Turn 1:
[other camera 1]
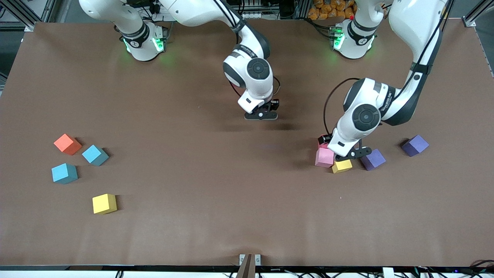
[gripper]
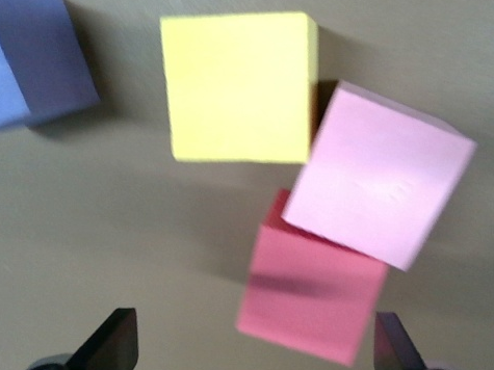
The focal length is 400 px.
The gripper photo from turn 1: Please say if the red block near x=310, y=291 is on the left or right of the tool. Right.
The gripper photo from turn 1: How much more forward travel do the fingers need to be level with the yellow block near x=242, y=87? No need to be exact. 1 cm.
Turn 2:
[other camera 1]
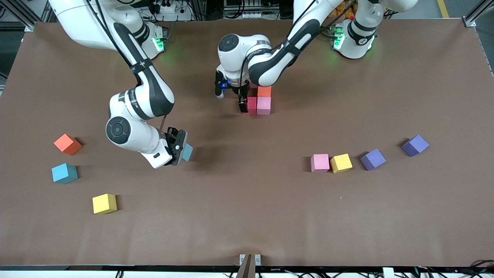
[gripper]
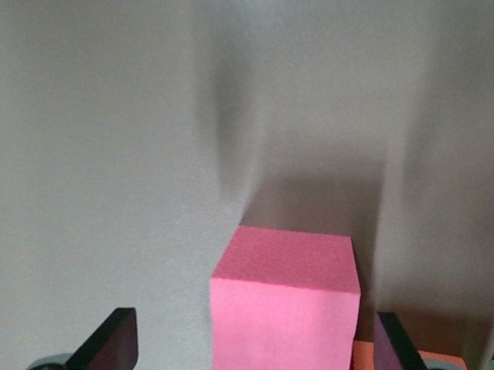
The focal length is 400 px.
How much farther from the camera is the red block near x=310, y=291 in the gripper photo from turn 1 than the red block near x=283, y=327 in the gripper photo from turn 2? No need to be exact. 3 cm.
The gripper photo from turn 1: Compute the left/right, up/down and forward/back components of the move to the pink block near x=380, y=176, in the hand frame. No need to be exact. 5 cm to the right, 6 cm up, 1 cm forward.
